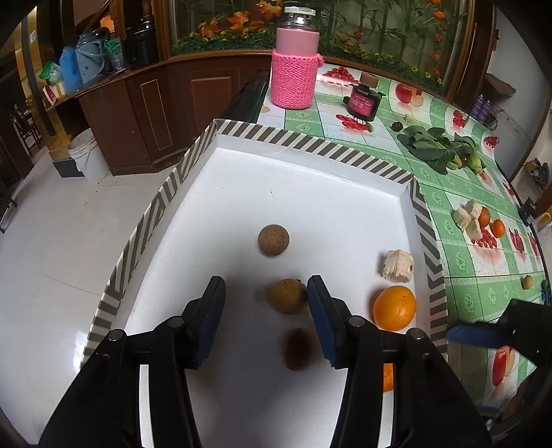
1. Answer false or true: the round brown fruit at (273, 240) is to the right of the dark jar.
false
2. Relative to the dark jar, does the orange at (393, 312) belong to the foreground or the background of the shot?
the foreground
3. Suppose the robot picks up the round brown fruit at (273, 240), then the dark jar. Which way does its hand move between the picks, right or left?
right
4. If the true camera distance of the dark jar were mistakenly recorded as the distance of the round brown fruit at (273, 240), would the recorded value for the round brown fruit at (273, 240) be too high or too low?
too high
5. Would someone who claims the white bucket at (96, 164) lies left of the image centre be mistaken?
no
